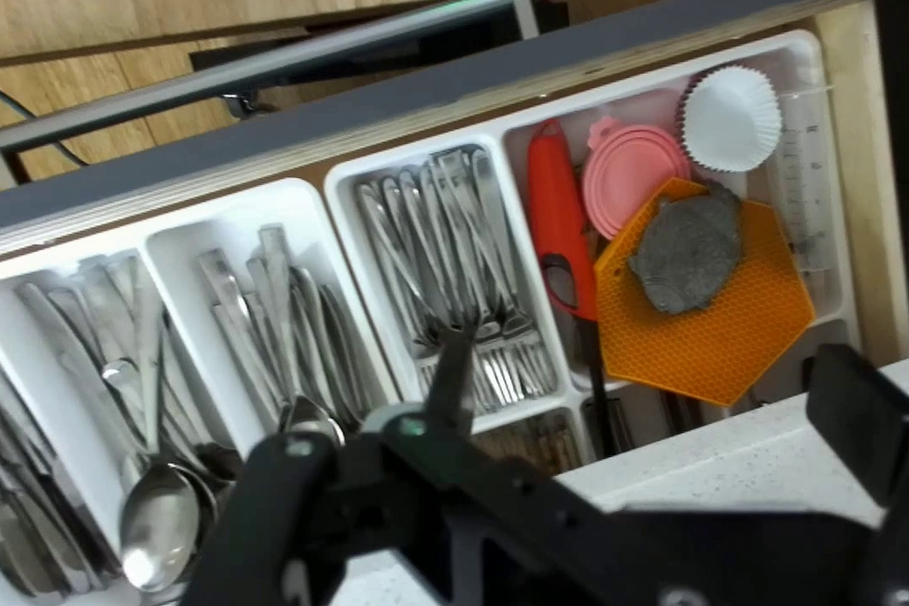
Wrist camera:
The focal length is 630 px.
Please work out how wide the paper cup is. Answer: ~2.9 in
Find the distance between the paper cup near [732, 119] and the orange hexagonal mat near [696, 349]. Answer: ~6.9 in
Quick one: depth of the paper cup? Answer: ~17.9 in
